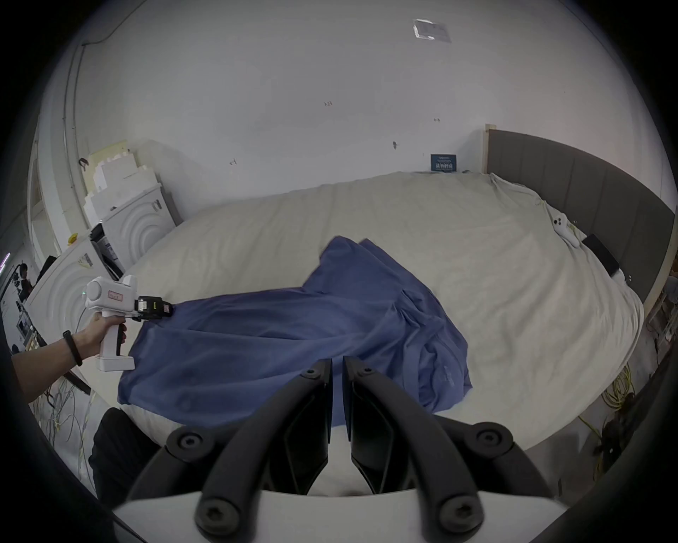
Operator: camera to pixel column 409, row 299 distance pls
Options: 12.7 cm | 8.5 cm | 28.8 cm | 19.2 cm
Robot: 28.8 cm
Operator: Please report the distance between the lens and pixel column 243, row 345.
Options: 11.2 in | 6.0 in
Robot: 11.2 in
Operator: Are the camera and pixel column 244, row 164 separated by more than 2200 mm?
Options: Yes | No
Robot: No
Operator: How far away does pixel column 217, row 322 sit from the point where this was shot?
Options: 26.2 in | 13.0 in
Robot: 13.0 in
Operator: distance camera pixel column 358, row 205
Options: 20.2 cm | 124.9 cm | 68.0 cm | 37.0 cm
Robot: 68.0 cm
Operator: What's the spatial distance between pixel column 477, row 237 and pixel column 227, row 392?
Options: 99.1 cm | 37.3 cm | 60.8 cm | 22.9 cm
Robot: 60.8 cm
